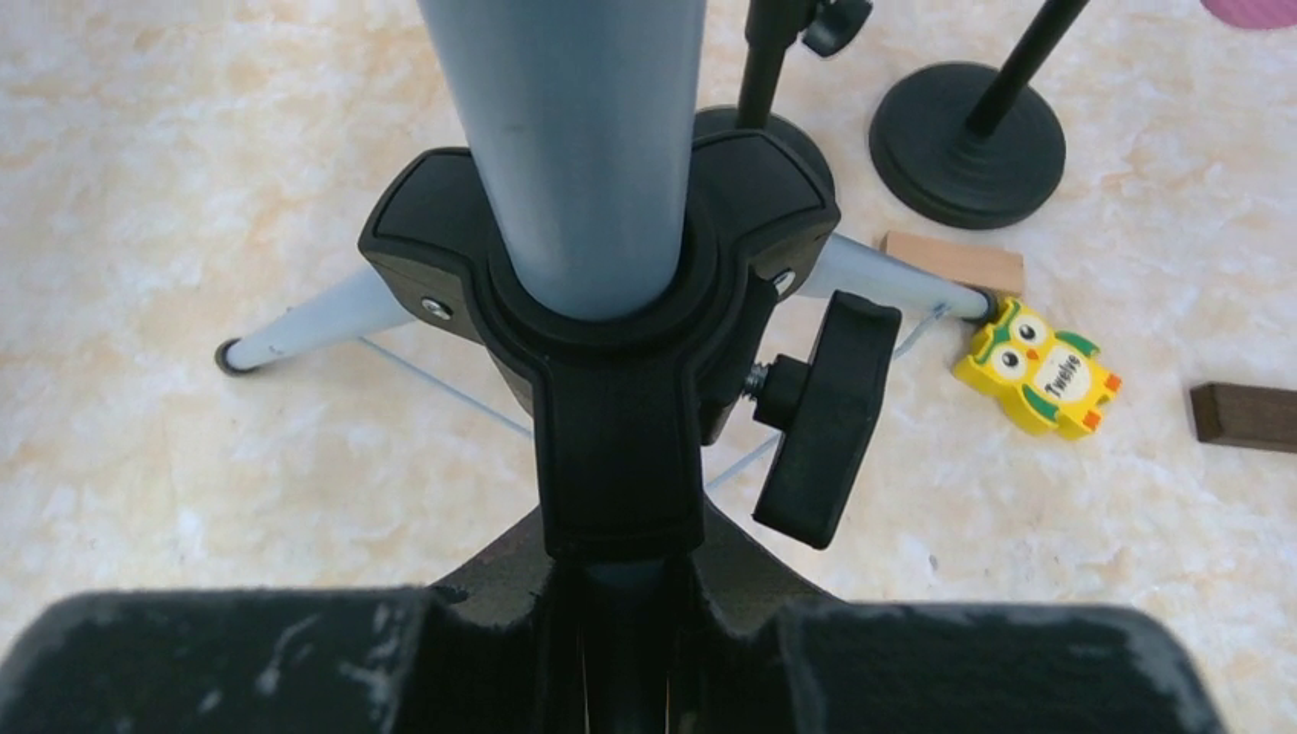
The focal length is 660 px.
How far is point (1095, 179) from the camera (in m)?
0.395
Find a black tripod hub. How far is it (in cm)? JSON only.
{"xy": [612, 335], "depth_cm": 8.9}
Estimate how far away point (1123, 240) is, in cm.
38.0
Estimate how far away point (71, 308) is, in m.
0.352
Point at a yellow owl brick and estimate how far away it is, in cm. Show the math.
Position in the image: (1040, 367)
Opposite edges: (975, 334), (1103, 413)
Apparent span = √((1103 - 975)² + (413 - 334)²) = 150 px
Physical span ≈ 7.1 cm
Depth = focal length · physical span / apparent span = 660 · 7.1 / 150 = 31.2 cm
